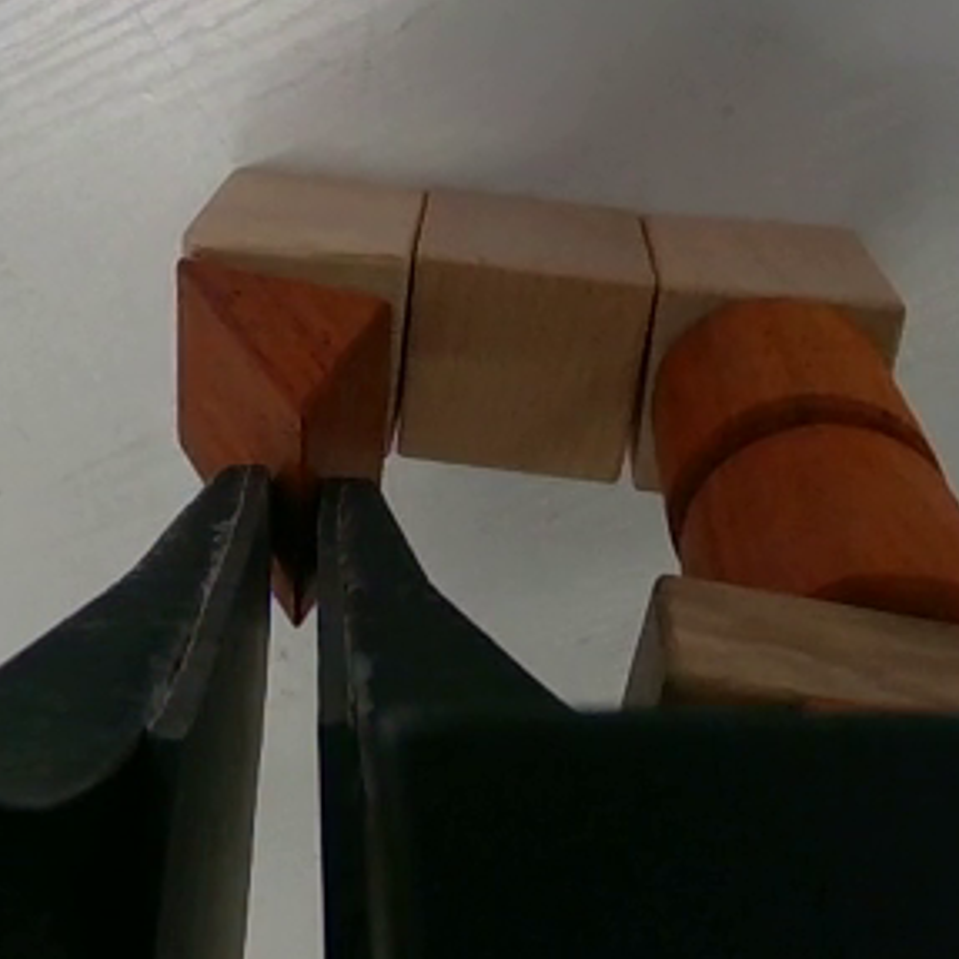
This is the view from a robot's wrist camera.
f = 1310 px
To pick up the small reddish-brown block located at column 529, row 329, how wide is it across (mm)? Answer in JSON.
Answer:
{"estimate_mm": 29}
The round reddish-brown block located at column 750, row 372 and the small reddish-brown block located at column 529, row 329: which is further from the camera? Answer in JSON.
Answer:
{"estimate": "small reddish-brown block"}
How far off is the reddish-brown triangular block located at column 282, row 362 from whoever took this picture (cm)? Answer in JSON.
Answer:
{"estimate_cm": 14.8}
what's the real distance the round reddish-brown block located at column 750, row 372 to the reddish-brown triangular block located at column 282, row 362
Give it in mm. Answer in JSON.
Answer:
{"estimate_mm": 52}
